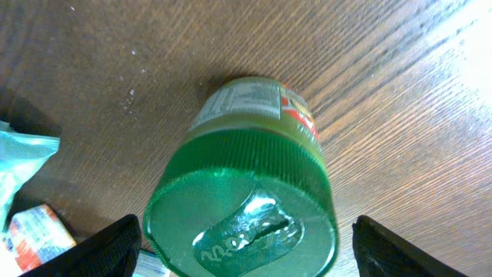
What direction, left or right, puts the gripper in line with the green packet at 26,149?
Left, no doubt.
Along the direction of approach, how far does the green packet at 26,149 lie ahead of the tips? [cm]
7.3 centimeters along the approach axis.
